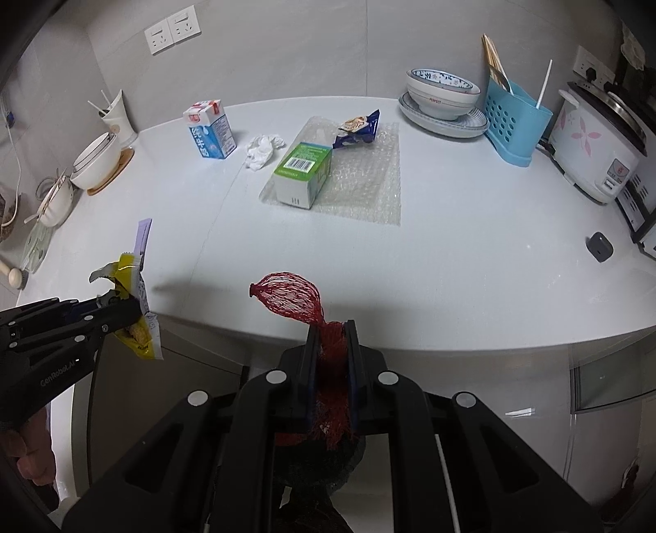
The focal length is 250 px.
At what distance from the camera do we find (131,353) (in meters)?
0.366

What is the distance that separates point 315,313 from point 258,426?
0.216 ft

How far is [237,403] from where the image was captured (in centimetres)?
6.2

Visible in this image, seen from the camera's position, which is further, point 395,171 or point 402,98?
point 402,98

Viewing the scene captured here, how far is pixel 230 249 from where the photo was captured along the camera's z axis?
11.52 inches

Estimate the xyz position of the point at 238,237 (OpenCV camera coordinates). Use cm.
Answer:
(-11.9, -3.7, 30.0)

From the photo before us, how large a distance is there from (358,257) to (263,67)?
0.516 m

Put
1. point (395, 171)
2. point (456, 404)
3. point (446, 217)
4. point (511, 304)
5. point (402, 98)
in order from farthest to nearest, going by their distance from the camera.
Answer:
point (402, 98)
point (395, 171)
point (446, 217)
point (511, 304)
point (456, 404)

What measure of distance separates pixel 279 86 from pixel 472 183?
0.482 metres

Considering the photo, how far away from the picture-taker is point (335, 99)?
491 mm

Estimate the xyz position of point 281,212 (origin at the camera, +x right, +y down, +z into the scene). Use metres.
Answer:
(-0.067, -0.070, 0.316)

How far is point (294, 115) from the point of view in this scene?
0.457 meters

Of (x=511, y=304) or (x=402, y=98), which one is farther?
(x=402, y=98)

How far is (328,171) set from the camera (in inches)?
12.78

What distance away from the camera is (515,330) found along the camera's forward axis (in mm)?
222

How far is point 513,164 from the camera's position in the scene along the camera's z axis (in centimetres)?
36.3

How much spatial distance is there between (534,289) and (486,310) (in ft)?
0.286
